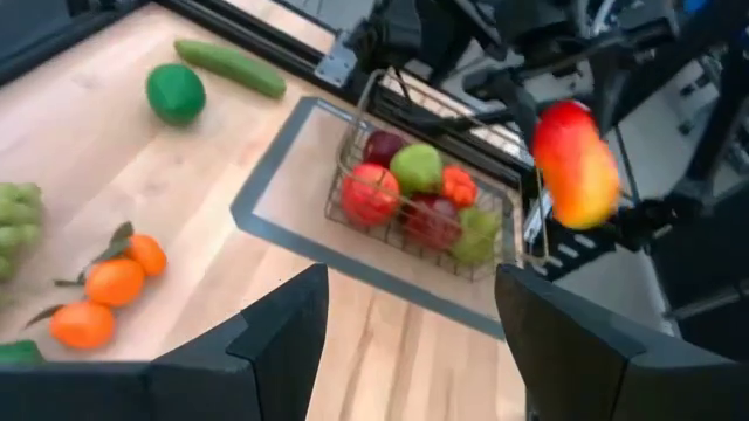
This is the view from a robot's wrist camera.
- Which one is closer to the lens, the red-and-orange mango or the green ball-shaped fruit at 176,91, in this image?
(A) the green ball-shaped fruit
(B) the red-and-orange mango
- (B) the red-and-orange mango
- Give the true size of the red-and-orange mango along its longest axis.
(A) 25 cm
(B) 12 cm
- (B) 12 cm
